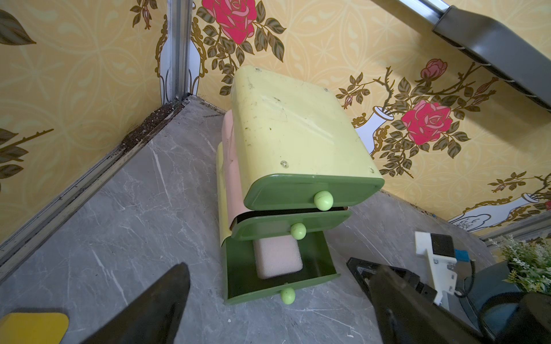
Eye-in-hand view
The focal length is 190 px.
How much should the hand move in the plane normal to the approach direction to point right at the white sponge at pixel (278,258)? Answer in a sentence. It's 0.3 cm right and 17.4 cm down in the gripper's frame.
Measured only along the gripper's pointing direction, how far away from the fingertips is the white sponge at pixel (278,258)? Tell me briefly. Estimated 15.0 cm.
